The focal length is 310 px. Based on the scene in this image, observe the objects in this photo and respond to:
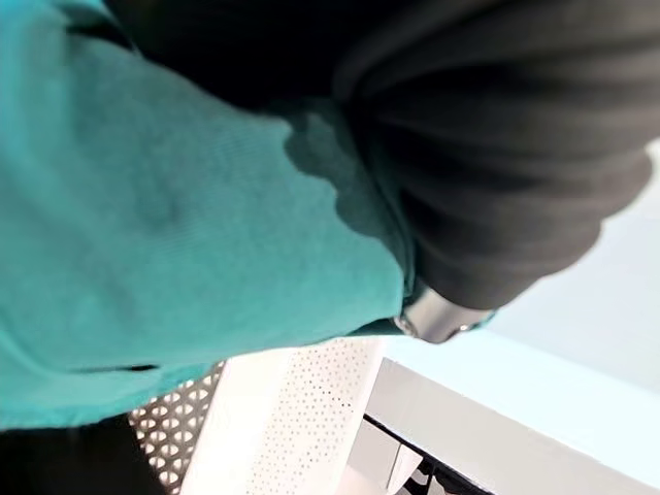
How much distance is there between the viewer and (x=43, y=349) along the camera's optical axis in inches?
2.18

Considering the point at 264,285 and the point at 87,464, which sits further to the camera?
the point at 87,464

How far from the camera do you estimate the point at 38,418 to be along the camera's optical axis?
0.216ft

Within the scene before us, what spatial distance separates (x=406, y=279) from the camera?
85mm

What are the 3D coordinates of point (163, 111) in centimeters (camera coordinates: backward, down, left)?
(-5.4, -2.5, 3.0)

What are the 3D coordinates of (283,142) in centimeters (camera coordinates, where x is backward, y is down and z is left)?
(-6.4, -2.3, 1.1)

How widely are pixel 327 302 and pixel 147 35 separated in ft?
0.223

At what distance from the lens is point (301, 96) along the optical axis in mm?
70

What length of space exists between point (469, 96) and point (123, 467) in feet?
0.806

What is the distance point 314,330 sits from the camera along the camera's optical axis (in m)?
0.079

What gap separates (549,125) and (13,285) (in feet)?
0.312

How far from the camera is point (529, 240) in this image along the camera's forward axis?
7.0 cm

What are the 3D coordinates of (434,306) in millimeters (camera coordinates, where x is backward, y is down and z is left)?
(-88, 14, -27)

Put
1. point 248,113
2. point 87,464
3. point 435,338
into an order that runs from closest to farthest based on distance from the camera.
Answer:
point 248,113 → point 435,338 → point 87,464

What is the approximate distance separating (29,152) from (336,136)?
53 millimetres

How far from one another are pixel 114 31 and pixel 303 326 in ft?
0.222

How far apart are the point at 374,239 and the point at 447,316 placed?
0.034 metres

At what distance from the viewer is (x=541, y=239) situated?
70 millimetres

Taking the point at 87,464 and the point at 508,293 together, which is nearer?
the point at 508,293

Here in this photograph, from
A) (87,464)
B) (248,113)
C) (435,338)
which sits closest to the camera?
(248,113)

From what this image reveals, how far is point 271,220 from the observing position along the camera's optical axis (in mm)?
64

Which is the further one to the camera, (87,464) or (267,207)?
(87,464)

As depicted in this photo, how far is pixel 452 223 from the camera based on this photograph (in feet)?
0.234
